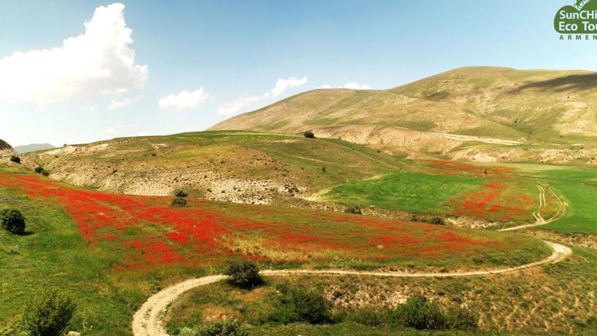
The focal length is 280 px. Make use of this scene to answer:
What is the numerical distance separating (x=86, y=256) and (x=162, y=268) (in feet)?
26.0

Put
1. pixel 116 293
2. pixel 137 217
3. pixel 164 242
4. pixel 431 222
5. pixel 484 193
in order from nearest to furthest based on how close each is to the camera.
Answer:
pixel 116 293
pixel 164 242
pixel 137 217
pixel 431 222
pixel 484 193

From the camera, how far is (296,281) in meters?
28.7

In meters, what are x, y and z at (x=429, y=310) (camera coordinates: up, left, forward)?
(-12.27, -11.30, 24.05)

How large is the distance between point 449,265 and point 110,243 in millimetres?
40785

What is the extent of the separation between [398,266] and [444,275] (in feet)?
16.1

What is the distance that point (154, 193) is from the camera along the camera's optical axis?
249 ft

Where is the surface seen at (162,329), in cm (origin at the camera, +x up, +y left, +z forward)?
(-1203, 1013, 2085)

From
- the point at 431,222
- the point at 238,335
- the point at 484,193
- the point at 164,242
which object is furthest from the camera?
the point at 484,193

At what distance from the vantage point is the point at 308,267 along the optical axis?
32.2m

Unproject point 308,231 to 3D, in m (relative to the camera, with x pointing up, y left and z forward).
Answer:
(-9.74, -1.60, 42.38)

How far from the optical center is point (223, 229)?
4136cm

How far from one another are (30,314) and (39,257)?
1638 cm

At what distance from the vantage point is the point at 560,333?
84.0ft

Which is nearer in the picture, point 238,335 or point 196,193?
point 238,335

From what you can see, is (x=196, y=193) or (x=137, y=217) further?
(x=196, y=193)

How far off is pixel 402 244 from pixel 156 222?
119ft

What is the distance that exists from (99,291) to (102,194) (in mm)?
41879

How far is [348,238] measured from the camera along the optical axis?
133 ft

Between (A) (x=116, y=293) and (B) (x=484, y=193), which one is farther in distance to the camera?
(B) (x=484, y=193)

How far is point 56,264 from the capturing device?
27475 millimetres

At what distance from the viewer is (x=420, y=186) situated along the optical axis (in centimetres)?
7916

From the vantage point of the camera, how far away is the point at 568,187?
2934 inches
